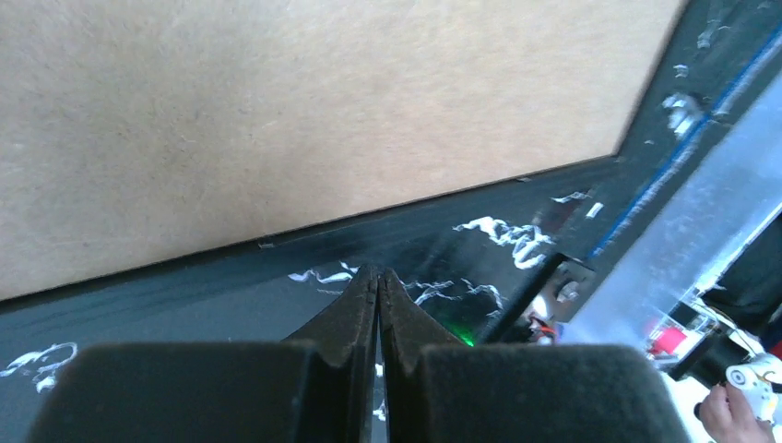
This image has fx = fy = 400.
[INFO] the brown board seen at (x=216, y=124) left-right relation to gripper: Left
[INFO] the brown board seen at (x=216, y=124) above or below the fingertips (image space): Above
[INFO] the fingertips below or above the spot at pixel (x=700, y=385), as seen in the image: Above
